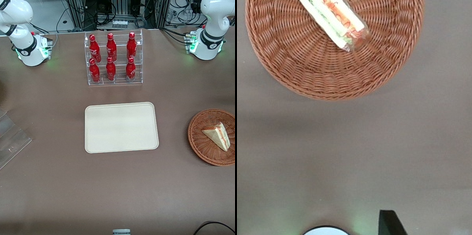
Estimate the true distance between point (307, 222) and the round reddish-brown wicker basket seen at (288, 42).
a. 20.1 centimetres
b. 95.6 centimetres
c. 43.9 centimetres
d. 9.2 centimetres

c.

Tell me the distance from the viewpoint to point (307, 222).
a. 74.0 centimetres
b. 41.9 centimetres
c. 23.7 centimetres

a.

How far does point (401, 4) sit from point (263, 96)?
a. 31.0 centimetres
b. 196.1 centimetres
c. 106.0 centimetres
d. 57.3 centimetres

a.

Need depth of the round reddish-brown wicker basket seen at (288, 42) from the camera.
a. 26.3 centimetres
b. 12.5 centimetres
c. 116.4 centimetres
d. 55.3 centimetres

d.

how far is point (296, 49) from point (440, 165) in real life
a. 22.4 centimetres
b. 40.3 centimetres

b.

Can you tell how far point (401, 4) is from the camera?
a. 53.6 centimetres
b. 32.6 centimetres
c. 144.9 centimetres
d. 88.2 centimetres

a.

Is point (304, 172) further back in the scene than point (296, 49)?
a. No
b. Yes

b.

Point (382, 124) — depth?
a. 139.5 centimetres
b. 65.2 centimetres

b.

